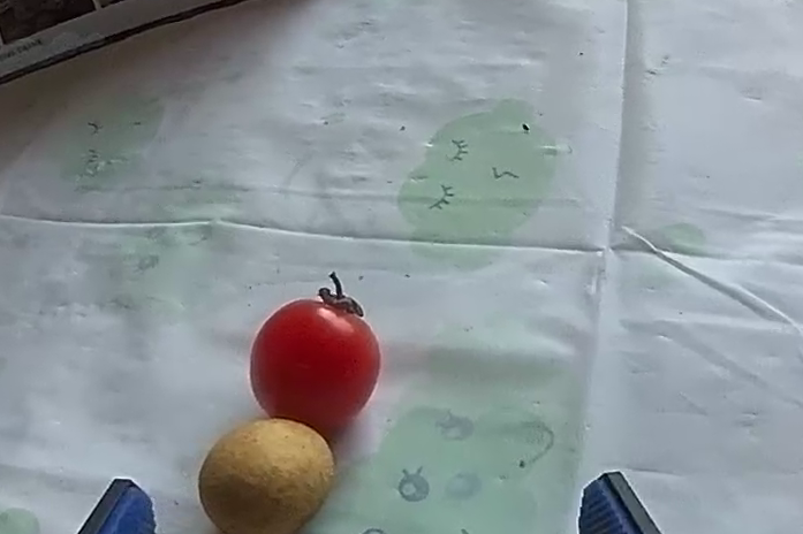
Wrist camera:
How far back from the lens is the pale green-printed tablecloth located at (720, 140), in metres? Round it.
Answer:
Approx. 0.19 metres
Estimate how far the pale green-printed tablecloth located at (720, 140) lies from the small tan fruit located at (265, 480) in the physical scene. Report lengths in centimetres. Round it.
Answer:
Approx. 16 centimetres
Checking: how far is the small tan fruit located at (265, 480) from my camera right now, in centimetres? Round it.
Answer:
Approx. 13 centimetres
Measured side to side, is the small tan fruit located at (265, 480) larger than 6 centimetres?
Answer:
No
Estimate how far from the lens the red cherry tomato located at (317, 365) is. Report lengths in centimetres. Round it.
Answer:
Approx. 15 centimetres
